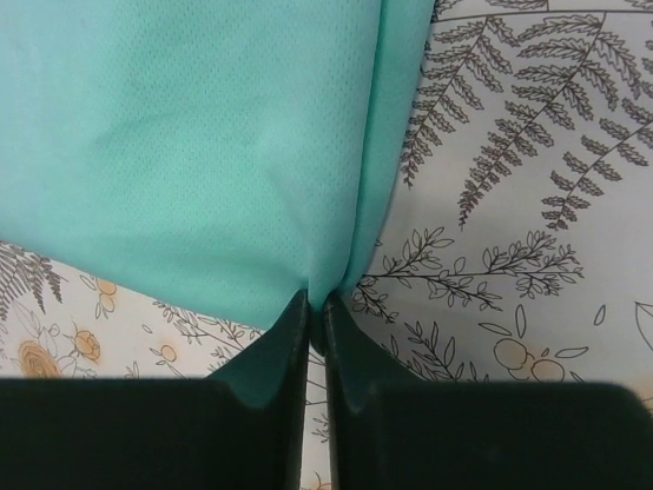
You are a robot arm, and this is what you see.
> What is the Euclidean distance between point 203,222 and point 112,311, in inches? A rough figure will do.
Somewhere around 3 in.
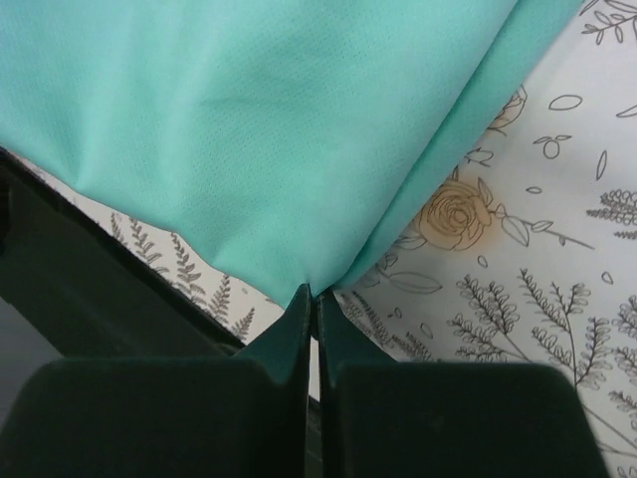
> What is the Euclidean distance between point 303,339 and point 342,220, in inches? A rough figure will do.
Somewhere around 2 in.
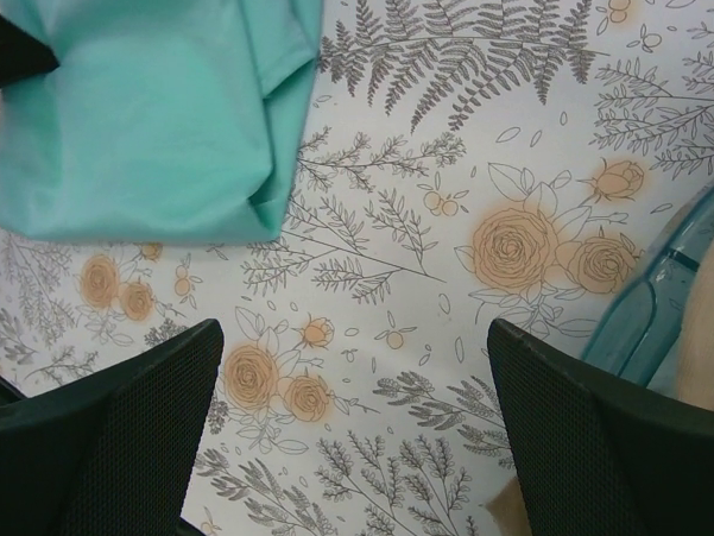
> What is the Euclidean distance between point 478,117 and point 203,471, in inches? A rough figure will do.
Somewhere around 11 in.
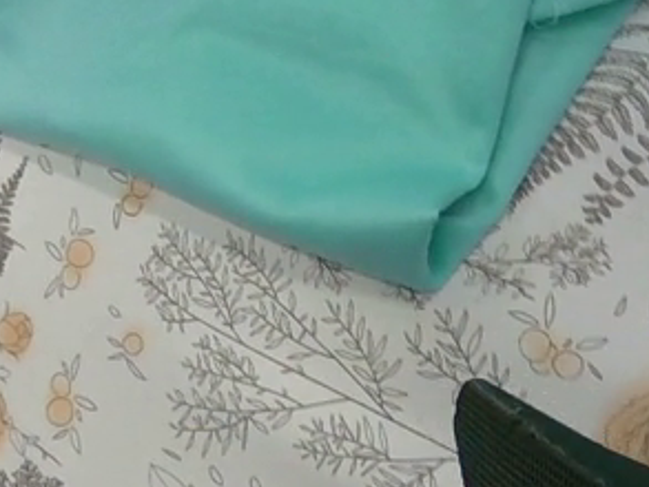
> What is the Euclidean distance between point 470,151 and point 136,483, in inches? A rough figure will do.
Somewhere around 6 in.
